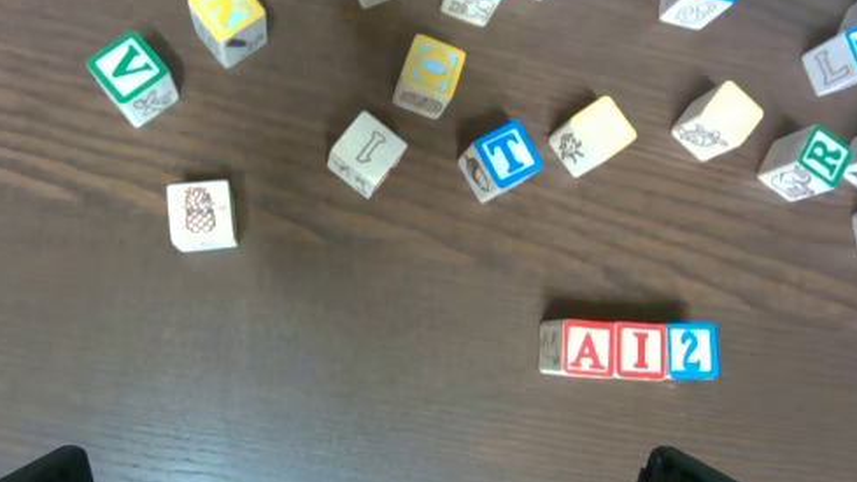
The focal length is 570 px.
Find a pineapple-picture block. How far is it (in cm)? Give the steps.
Location: (200, 200)
Edges: (198, 183), (204, 249)
Apparent size = sqrt((204 - 198)**2 + (249 - 183)**2) = 66 px
Physical size ~ 3.3 cm
Distance from the camera = focal length * physical size / apparent size = 570 * 3.3 / 66 = 28.5 cm
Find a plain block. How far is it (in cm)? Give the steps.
Location: (596, 132)
Edges: (576, 116), (607, 158)
Apparent size = sqrt((607 - 576)**2 + (158 - 116)**2) = 52 px
Physical size ~ 2.9 cm
Distance from the camera = focal length * physical size / apparent size = 570 * 2.9 / 52 = 31.8 cm
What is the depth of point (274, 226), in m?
0.317
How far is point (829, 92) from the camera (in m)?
0.369
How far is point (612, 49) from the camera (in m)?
0.359
